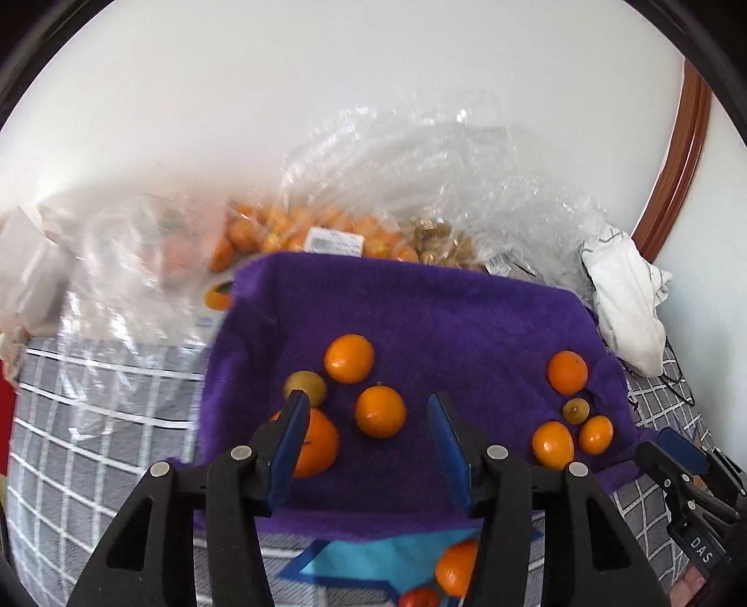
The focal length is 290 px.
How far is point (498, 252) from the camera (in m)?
0.286
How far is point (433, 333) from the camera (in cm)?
24.4
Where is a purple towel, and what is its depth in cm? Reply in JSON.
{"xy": [443, 308], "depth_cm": 26.3}
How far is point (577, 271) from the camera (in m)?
0.344
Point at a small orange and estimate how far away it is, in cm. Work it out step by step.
Pixel: (381, 411)
Edge pixels: (354, 412), (406, 412)
Size in pixels = 406 - 354 = 52 px
Physical size ~ 3.2 cm
Depth = focal length * physical size / size in pixels = 290 * 3.2 / 52 = 17.8 cm
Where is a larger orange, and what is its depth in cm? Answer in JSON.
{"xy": [314, 443], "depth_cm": 14.0}
